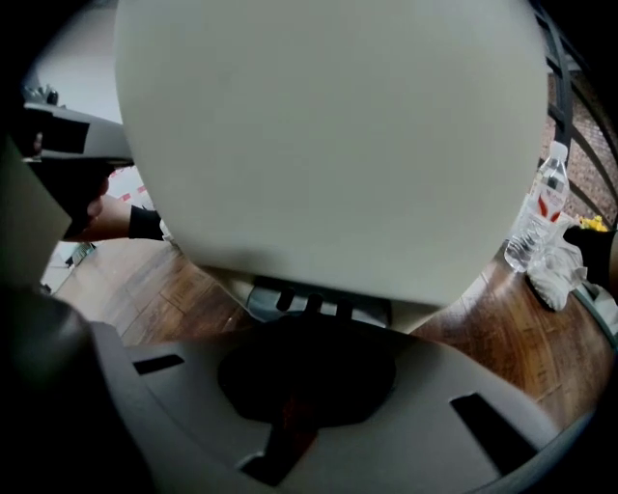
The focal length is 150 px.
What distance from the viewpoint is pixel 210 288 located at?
7.28 inches

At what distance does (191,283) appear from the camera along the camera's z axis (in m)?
0.20

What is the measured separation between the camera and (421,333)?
0.11 m

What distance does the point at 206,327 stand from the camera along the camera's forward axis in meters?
0.14

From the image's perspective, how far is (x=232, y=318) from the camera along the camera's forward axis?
145 mm

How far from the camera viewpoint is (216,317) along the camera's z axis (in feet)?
0.48

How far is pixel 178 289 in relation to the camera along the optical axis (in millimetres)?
186
